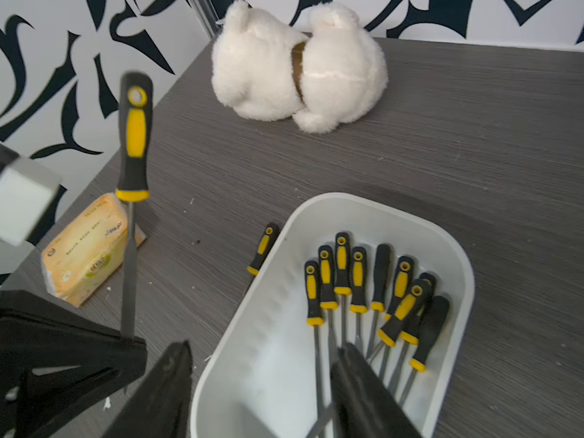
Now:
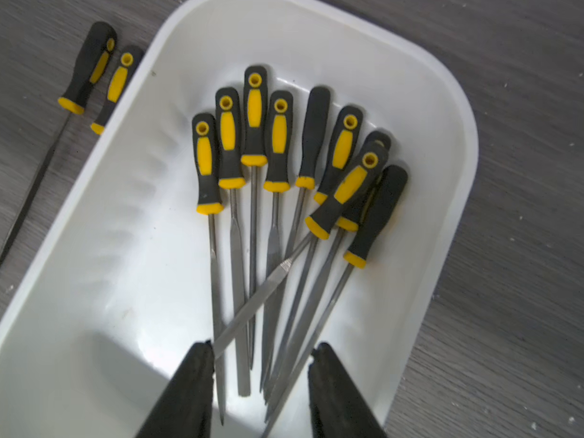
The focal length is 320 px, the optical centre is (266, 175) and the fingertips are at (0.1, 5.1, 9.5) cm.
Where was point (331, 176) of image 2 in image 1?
[394, 302]
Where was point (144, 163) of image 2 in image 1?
[277, 291]
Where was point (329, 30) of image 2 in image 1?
[382, 214]
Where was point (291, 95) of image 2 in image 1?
[365, 249]
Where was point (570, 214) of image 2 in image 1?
out of view
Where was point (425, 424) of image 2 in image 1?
out of view
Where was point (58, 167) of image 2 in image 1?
[227, 293]
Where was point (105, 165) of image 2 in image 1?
[258, 291]
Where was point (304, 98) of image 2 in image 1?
[374, 251]
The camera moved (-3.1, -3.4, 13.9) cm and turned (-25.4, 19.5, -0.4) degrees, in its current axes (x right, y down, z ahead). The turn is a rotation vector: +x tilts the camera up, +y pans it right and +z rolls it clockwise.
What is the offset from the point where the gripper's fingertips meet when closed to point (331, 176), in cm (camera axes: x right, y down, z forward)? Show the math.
Same point in image 1: (394, 302)
Lens distortion: small
Without the rotation = (394, 302) rotated by (25.4, -19.5, 0.4) degrees = (273, 150)
Parallax in x = 273 - 331 = -58 px
Pixels from centre = 273 - 266 = 7 px
Depth = (focal length * move right - pixels from centre * move ahead) / parallax = (320 * (-3.1) - 7 * 13.9) / (-58) = (-992 - 97.3) / (-58) = -1089.3 / (-58) = 18.8 cm
Right of the camera = (x - centre x) * depth / focal length = (331 - 266) * 18.8 / 320 = 3.8 cm
Down from the camera = (y - centre y) * depth / focal length = (176 - 175) * 18.8 / 320 = 0.1 cm
Offset = (right, down, depth) - fingertips = (3.8, 0.1, 18.8) - (0.1, 5.1, 9.5) = (3.7, -5.0, 9.3) cm
Would the fingertips close on that exact spot? no
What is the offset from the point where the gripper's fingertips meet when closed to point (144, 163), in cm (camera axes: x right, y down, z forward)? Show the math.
Same point in image 1: (277, 291)
Lens distortion: small
Without the rotation = (277, 291) rotated by (25.4, -19.5, 0.4) degrees = (165, 145)
Parallax in x = 165 - 144 = 21 px
Pixels from centre = 165 - 266 = -101 px
Depth = (focal length * move right - pixels from centre * move ahead) / parallax = (320 * (-3.1) - (-101) * 13.9) / 21 = (-992 - (-1403.9)) / 21 = 411.9 / 21 = 19.6 cm
Right of the camera = (x - centre x) * depth / focal length = (144 - 266) * 19.6 / 320 = -7.5 cm
Down from the camera = (y - centre y) * depth / focal length = (163 - 175) * 19.6 / 320 = -0.7 cm
Offset = (right, down, depth) - fingertips = (-7.5, -0.7, 19.6) - (0.1, 5.1, 9.5) = (-7.6, -5.8, 10.1) cm
Would the fingertips close on that exact spot? no
